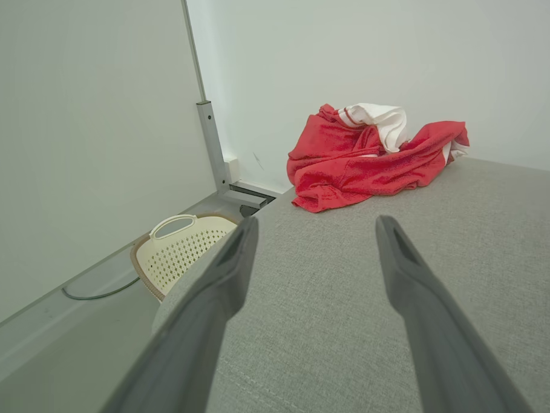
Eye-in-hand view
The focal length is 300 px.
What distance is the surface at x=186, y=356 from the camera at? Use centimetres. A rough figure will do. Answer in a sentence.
The surface at x=186, y=356 sits 6 centimetres from the camera.

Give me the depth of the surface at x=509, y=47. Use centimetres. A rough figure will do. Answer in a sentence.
In camera coordinates, the surface at x=509, y=47 has a depth of 49 centimetres.

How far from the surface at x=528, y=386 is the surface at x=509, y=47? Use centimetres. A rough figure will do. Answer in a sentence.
The distance separating the surface at x=509, y=47 and the surface at x=528, y=386 is roughly 60 centimetres.

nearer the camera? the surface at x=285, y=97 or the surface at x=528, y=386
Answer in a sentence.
Weighing the surface at x=285, y=97 against the surface at x=528, y=386 for camera distance, the nearer is the surface at x=528, y=386.

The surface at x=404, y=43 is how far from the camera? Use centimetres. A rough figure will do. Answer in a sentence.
Judging by eye, the surface at x=404, y=43 is 61 centimetres from the camera.

